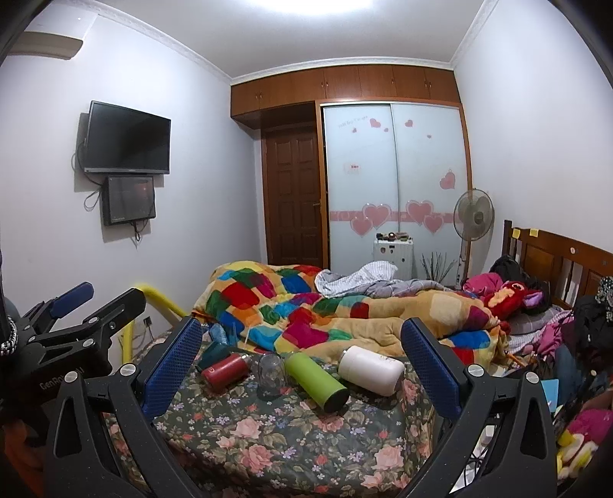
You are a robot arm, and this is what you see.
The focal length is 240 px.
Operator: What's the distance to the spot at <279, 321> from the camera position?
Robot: 101.2 centimeters.
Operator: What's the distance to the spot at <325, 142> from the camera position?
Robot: 221.9 centimeters.
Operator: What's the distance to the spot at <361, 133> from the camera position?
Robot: 209.3 centimeters.
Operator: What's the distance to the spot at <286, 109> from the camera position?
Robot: 229.1 centimeters.
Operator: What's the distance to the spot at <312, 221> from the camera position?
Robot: 302.3 centimeters.
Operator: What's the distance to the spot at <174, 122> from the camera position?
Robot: 154.7 centimeters.
